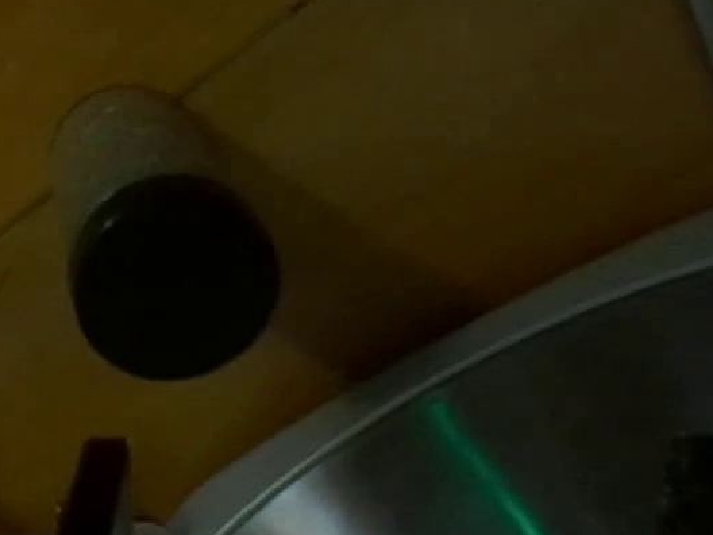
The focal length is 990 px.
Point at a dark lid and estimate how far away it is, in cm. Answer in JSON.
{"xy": [173, 274], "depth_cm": 20.8}
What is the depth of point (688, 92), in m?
0.31
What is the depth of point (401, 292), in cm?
32.4
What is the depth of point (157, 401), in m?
0.33
